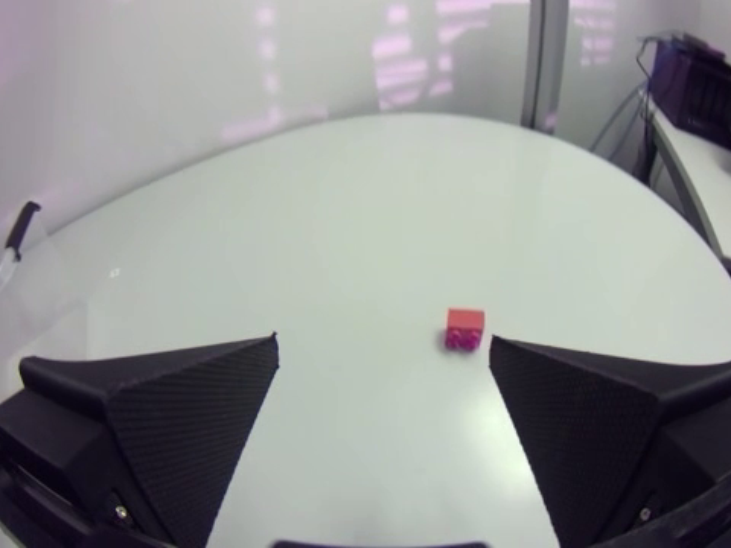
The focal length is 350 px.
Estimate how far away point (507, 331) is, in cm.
30.2
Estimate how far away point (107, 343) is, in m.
0.314
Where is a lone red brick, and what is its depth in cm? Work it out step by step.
Location: (465, 329)
Edge pixels: (446, 329), (484, 332)
Apparent span = sqrt((484 - 446)^2 + (332 - 329)^2) = 38 px
True span: about 3.2 cm
Distance from the camera = focal length * true span / apparent span = 350 * 3.2 / 38 = 29.5 cm
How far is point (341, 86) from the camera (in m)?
0.644
